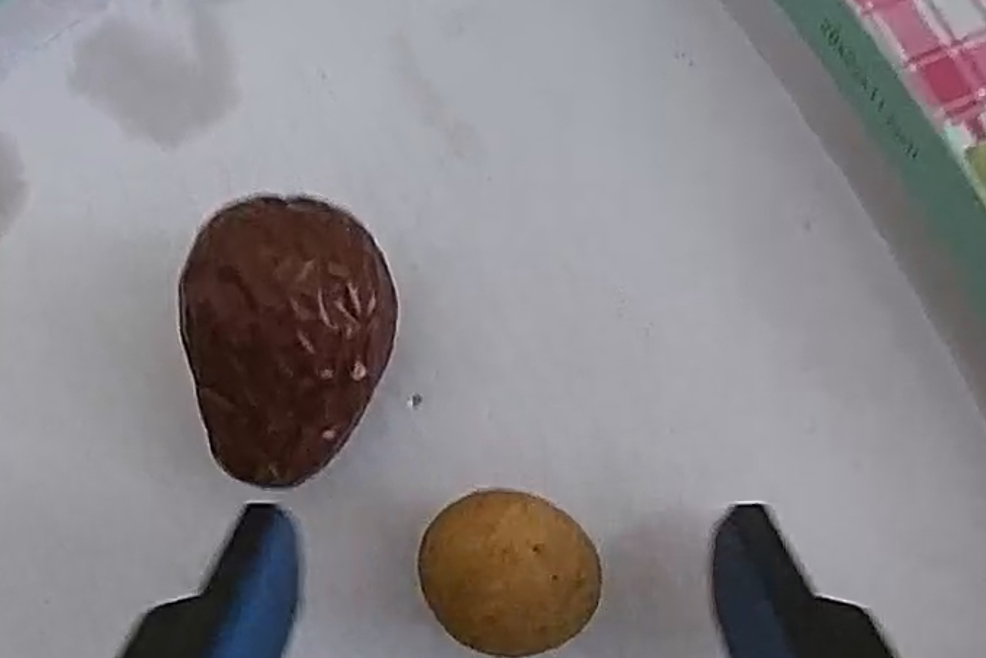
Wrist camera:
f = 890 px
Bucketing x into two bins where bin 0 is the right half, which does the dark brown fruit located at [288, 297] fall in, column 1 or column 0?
Column 1.
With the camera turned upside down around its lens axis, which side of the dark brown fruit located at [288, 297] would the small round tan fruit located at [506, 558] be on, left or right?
Left.
